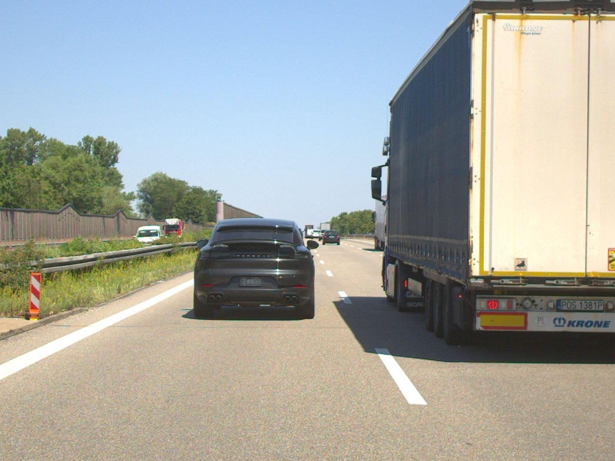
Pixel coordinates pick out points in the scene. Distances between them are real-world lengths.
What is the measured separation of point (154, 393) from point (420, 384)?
264cm

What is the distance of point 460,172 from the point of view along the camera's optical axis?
751 inches

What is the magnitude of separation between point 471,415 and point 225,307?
10.9 metres

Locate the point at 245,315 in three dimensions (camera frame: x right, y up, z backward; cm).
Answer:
(-104, -142, -2520)

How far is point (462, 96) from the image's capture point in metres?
18.8

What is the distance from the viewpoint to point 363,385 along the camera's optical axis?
14160 millimetres

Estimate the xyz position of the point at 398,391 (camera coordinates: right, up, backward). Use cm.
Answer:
(83, -145, -1371)

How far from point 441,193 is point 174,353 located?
17.3ft

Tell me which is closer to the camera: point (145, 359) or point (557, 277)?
point (557, 277)

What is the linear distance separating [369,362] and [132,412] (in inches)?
193

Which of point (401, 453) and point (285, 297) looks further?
point (285, 297)

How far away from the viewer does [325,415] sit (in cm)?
1192

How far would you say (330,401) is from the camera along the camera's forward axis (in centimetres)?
1288

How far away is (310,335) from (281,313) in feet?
18.5

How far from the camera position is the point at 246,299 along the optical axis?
882 inches

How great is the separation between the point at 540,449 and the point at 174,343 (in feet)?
30.8

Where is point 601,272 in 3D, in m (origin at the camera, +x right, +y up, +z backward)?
(2.99, -0.42, -15.37)

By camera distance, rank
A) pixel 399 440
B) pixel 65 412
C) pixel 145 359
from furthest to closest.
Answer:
pixel 145 359, pixel 65 412, pixel 399 440

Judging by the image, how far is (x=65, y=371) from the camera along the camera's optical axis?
15.2 meters

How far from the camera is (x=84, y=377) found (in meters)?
14.8

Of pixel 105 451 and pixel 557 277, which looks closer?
pixel 105 451

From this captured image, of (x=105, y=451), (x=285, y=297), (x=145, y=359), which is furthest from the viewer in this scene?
(x=285, y=297)

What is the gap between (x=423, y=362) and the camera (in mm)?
16621
